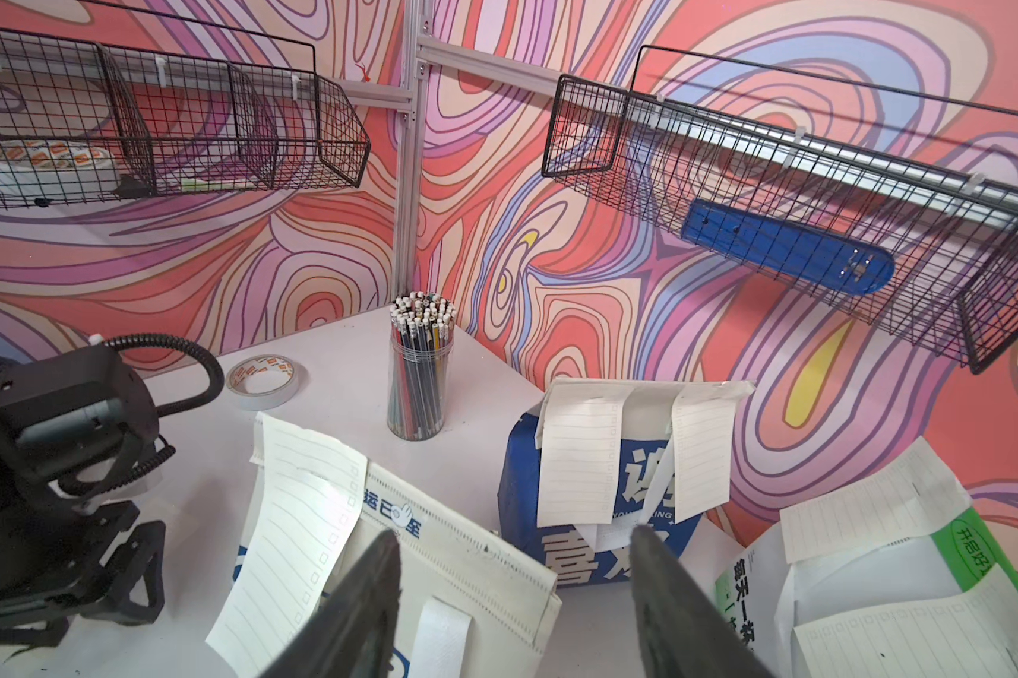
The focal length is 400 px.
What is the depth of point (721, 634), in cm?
6.2
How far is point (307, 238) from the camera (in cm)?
72.6
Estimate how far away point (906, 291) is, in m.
0.388
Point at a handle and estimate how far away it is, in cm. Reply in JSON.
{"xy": [439, 638], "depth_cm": 20.1}
